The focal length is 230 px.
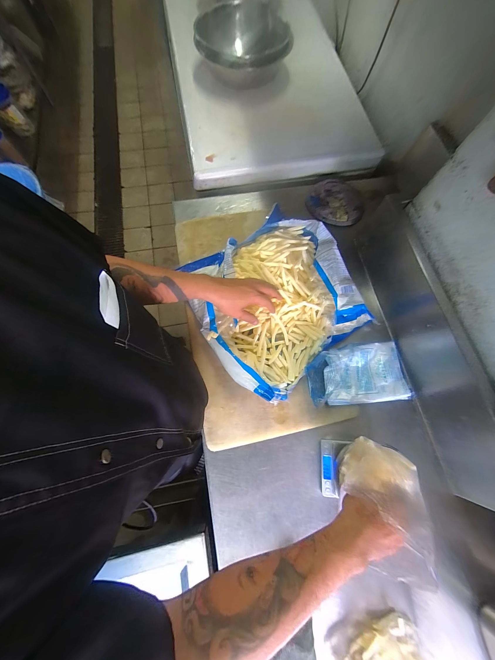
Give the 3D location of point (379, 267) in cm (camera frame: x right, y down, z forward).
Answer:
(36.3, -17.2, 62.3)

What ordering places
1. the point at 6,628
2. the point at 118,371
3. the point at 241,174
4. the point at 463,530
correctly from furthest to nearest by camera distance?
the point at 241,174, the point at 463,530, the point at 118,371, the point at 6,628

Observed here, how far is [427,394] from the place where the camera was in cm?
54.2

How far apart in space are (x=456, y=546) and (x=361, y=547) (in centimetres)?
43.9

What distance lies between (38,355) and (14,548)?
123 millimetres

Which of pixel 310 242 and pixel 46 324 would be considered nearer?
pixel 46 324

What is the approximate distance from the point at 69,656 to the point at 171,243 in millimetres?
1798

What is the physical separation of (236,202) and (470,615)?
1.086 metres

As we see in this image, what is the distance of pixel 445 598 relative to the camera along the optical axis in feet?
1.542

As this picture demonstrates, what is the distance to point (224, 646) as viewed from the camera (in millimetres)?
215

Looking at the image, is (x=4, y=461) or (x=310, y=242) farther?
(x=310, y=242)

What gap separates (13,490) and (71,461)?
1.38 inches

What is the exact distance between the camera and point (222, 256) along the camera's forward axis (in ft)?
1.859

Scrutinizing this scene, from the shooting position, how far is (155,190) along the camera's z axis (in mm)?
1883

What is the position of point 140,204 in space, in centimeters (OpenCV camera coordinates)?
(-86.0, -100.1, 181.1)

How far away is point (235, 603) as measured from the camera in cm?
23.9

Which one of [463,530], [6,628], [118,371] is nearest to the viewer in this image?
[6,628]

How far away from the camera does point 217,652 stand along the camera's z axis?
0.212 m

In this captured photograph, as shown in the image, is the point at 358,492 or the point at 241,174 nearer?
the point at 358,492

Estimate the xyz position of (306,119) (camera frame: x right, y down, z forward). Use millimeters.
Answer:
(210, -752, 809)

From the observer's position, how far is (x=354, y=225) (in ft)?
2.166

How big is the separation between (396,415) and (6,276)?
27.85 inches

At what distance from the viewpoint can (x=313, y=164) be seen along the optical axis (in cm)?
73.2
